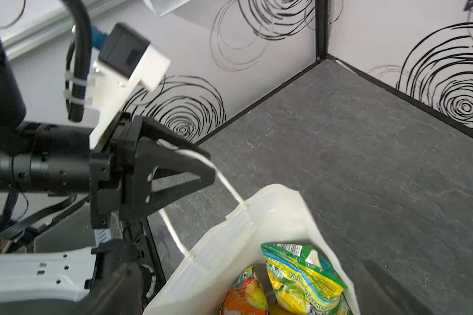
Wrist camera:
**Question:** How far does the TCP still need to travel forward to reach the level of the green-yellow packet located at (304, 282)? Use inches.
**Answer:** 5.5 in

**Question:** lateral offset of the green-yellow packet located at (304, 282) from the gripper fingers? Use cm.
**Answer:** 7.4 cm to the right

